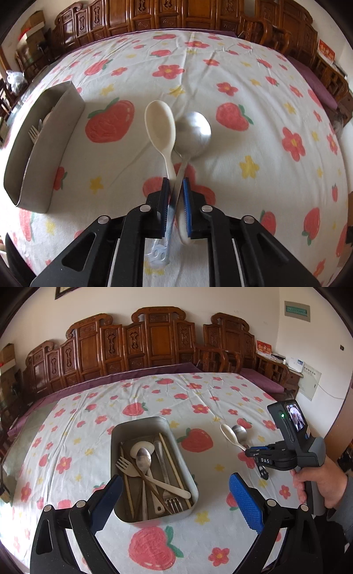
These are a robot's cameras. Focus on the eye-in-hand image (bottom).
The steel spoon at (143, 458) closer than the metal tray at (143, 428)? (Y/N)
Y.
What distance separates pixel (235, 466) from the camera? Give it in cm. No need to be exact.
Looks like 27cm.
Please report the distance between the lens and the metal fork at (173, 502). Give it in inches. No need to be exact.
That's 8in.
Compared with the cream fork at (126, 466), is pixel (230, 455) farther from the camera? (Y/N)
Y.
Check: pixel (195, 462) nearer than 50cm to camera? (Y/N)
Y.
